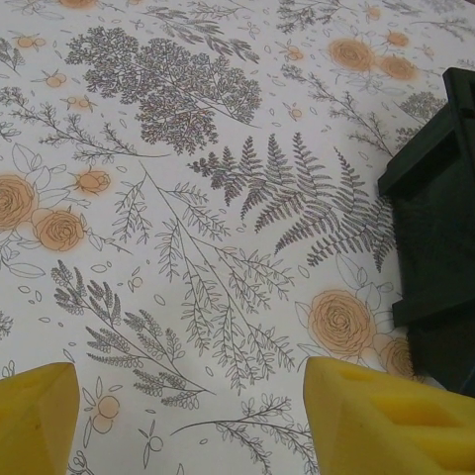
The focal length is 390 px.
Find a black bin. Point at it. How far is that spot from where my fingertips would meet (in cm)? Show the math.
Where the fingertips would meet: pixel (189, 379), depth ≈ 9.4 cm
Black bin: pixel (456, 247), depth ≈ 19.9 cm
Forward = object depth − fingertip depth = 19.9 − 9.4 = 10.5 cm
Right of the fingertips ≈ 14.1 cm
Down from the fingertips ≈ -2.9 cm
Distance = √(forward² + right² + down²) = √(10.5² + 14.1² + (-2.9)²) = 17.8 cm
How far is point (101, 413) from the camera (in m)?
0.19
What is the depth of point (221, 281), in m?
0.23
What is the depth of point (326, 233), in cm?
25.0
